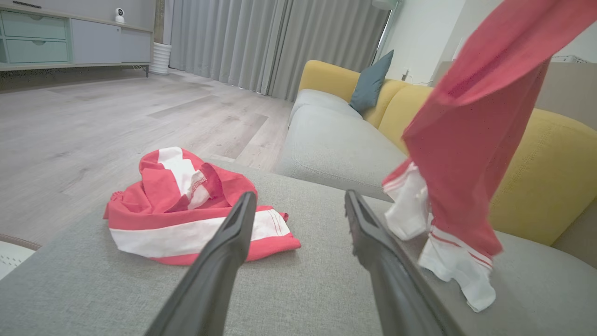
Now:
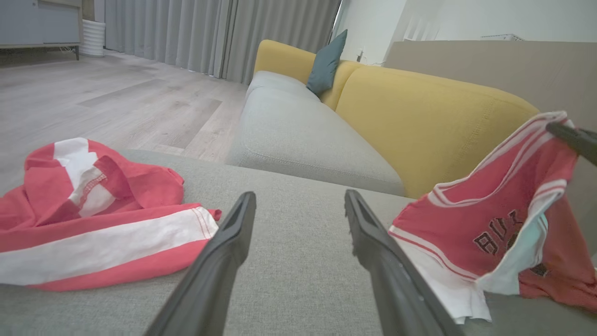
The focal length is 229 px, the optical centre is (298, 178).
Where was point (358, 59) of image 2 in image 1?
[403, 77]
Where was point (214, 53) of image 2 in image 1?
[262, 72]
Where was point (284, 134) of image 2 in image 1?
[331, 150]
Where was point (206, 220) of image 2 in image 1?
[279, 221]
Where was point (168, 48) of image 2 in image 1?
[222, 68]
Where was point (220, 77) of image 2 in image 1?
[266, 94]
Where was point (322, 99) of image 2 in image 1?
[365, 116]
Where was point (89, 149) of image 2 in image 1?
[183, 156]
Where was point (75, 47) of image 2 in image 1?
[146, 66]
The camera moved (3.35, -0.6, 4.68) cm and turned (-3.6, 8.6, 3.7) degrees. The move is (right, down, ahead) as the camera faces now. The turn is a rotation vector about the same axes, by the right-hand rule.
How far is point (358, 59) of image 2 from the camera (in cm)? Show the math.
In image 1: (403, 77)
Lens distortion: small
Corrected for the turn = (403, 77) rotated by (3.6, -8.6, -3.7) degrees = (359, 60)
Shift in x = 359 − 358 = 1 px, too small to triangulate
Depth by eye ≈ 219.1 cm
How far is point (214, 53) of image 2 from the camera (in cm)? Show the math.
In image 1: (262, 72)
Lens distortion: small
Corrected for the turn = (262, 72) rotated by (3.6, -8.6, -3.7) degrees = (216, 53)
Shift in x = 216 − 214 = 2 px, too small to triangulate
Depth by eye ≈ 318.7 cm
